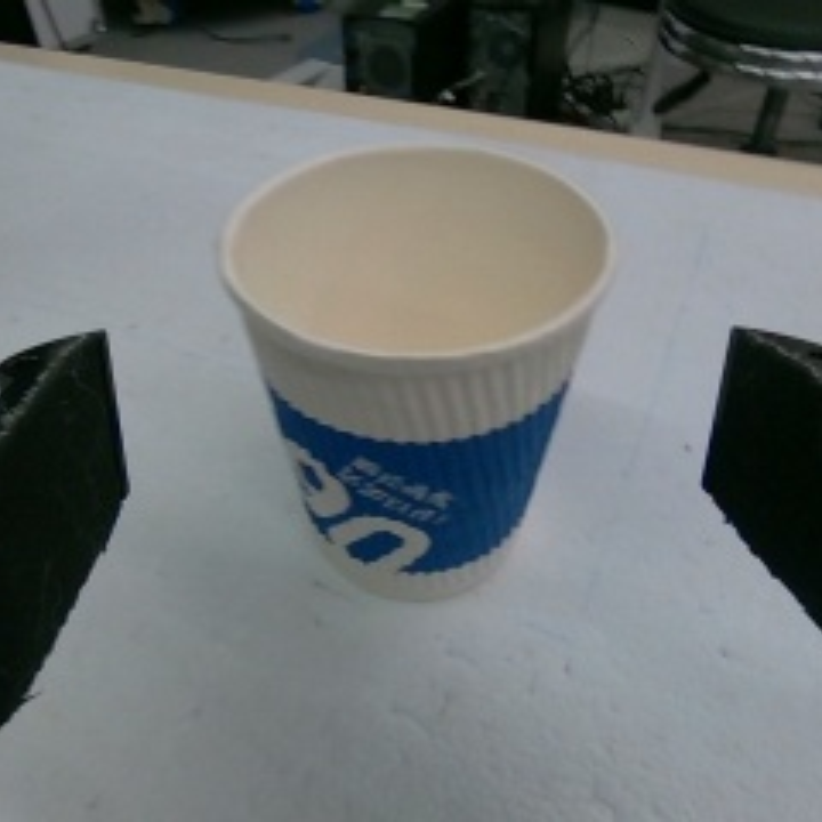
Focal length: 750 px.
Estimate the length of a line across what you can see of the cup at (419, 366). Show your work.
Actual span ≈ 6.8 cm
Endpoints: (231, 300), (557, 415)
Apparent span = √((557 − 231)² + (415 − 300)²) = 346 px
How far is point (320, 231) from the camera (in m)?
0.17
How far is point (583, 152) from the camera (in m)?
0.38
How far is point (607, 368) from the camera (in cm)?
25.0
